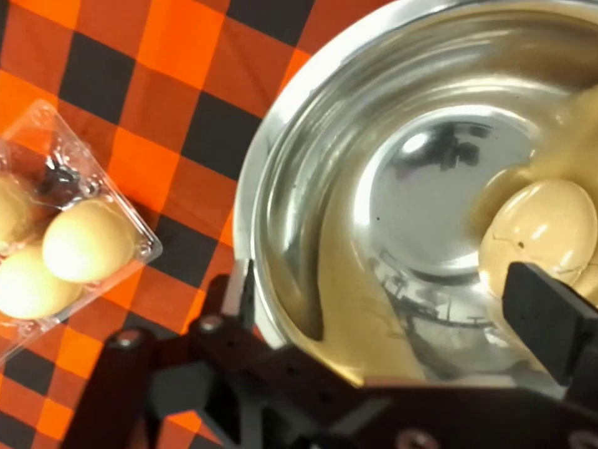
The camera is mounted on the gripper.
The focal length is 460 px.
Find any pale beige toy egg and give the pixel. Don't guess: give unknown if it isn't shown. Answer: <543, 219>
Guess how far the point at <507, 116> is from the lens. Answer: About 22.8 cm
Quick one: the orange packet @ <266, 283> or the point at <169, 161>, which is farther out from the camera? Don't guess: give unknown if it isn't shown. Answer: unknown
